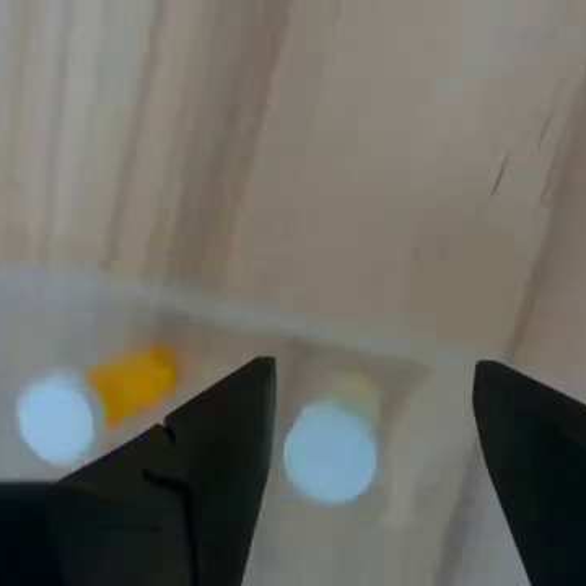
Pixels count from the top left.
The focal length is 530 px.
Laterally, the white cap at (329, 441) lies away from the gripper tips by 1.2cm to the left.
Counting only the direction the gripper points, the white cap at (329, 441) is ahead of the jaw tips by 2.4cm.
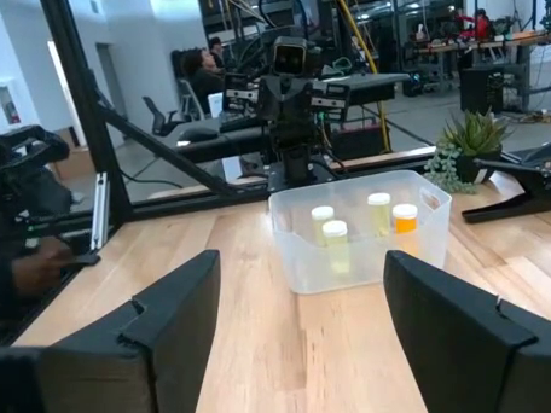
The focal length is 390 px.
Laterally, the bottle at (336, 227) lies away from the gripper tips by 6.0cm to the right.
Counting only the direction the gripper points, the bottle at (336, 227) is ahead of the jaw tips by 29.7cm.
